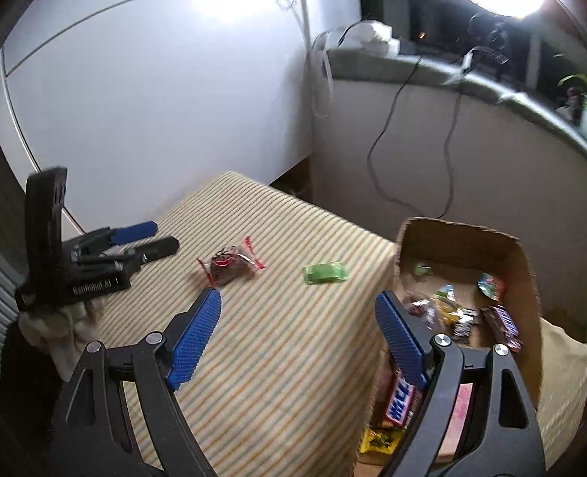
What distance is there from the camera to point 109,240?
0.640ft

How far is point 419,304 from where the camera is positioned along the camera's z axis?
170 millimetres

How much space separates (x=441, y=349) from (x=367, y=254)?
21.7 centimetres

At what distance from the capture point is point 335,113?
0.523 m

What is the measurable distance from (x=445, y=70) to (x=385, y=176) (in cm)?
31.3

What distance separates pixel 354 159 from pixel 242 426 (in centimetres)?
60.7

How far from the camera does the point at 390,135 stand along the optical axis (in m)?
0.461

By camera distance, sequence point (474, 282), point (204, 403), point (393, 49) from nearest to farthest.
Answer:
point (204, 403), point (474, 282), point (393, 49)

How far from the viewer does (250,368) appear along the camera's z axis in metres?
0.205

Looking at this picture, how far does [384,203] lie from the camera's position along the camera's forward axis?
0.602 metres

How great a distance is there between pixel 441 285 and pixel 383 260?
0.079 m

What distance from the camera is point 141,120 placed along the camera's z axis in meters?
0.279

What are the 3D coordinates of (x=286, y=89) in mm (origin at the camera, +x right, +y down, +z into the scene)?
(-19, -354, 473)

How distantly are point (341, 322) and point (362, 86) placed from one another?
0.486 metres

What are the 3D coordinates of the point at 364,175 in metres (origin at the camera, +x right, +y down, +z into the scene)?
(0.189, -0.167, 0.588)

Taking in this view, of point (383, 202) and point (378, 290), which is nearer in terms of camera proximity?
point (378, 290)

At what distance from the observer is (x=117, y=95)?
223mm

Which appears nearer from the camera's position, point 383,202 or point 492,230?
point 492,230

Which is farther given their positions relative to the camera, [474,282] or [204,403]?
[474,282]

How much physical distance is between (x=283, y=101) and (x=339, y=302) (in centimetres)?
47.1

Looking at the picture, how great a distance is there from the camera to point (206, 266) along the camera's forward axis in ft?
0.954

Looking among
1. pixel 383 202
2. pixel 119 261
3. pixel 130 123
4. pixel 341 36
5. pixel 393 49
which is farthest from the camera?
pixel 383 202

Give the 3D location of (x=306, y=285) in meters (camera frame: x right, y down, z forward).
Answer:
(0.014, 0.053, 0.261)
